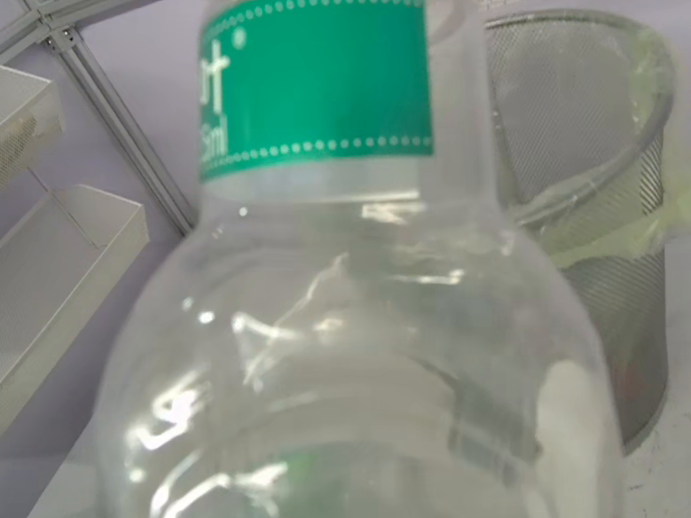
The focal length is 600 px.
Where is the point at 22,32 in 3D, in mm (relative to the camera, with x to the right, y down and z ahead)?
(-415, -275, 773)

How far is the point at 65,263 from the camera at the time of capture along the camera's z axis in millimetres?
769

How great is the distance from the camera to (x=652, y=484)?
0.469m

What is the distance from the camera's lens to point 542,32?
46.9 centimetres

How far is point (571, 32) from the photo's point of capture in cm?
45.0

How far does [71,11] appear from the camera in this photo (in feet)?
2.560

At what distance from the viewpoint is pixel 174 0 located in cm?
74.6

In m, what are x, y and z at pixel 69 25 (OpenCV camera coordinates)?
(-0.375, -0.300, 0.814)

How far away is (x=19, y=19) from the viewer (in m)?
0.776

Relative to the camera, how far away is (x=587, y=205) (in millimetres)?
310

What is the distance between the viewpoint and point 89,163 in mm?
873

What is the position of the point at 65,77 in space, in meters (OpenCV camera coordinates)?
(-0.391, -0.240, 0.841)
